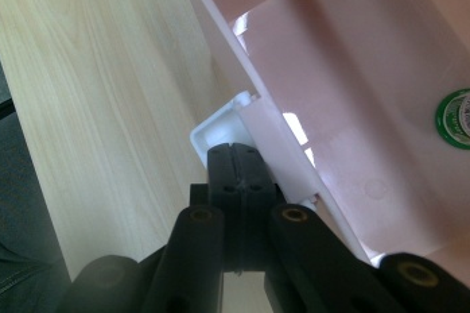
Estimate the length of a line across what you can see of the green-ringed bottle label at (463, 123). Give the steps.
Physical size ≈ 3.7 cm
Opposite edges: (463, 89), (463, 149)
Apparent size = 149 − 89 = 60 px
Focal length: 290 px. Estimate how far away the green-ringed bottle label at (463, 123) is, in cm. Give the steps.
Distance = focal length × physical size ÷ apparent size = 290 × 3.7 ÷ 60 = 17.9 cm
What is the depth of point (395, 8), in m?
0.196
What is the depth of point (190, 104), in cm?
22.0
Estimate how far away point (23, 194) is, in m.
0.318
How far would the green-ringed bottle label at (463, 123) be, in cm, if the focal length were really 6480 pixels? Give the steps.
Distance = focal length × physical size ÷ apparent size = 6480 × 3.7 ÷ 60 = 399.6 cm
